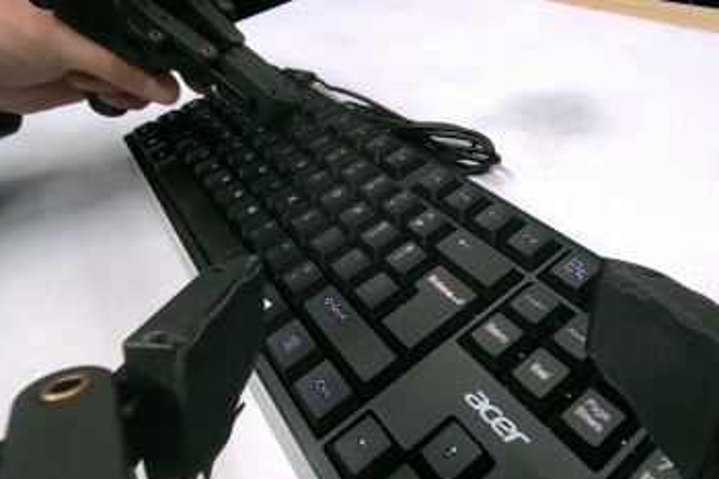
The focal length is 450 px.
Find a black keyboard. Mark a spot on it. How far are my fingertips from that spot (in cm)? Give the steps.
Where the fingertips would meet: at (416, 272), depth ≈ 11.2 cm
Black keyboard: at (440, 393), depth ≈ 14.7 cm
Ahead = object depth - fingertip depth = 14.7 - 11.2 = 3.5 cm
Right of the fingertips ≈ 1.1 cm
Down from the fingertips ≈ 4.2 cm
Distance = √(ahead² + right² + down²) = √(3.5² + 1.1² + 4.2²) = 5.6 cm
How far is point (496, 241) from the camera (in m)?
0.18
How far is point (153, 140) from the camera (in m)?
0.30
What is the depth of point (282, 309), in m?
0.18
